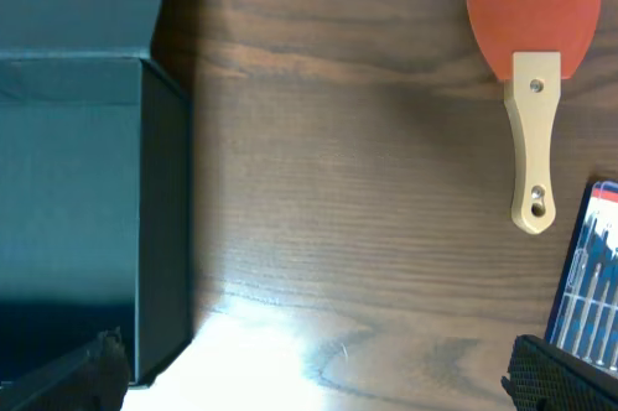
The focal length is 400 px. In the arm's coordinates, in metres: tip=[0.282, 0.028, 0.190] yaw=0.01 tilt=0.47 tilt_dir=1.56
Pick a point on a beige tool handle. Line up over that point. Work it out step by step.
Beige tool handle: at (534, 84)
Spot straight below the gripper: (313, 280)
Offset right in the picture ~ 0.156 m
Offset up in the picture ~ 0.139 m
Picture right, in the arm's axes = (cos(yaw), sin(yaw)) = (cos(0.01), sin(0.01)) = (1.000, 0.010)
Picture up, in the arm's axes = (-sin(yaw), cos(yaw)) = (-0.010, 1.000)
Move = offset right * picture right + offset up * picture up = 0.156 * (1.000, 0.010) + 0.139 * (-0.010, 1.000) = (0.155, 0.141) m
Target = tip + move = (0.282, 0.028) + (0.155, 0.141) = (0.437, 0.169) m
Distance to move = sqrt(0.155**2 + 0.141**2) = 0.210 m
Lined up to begin with (within 0.02 m)? 0.210 >= 0.02, so no
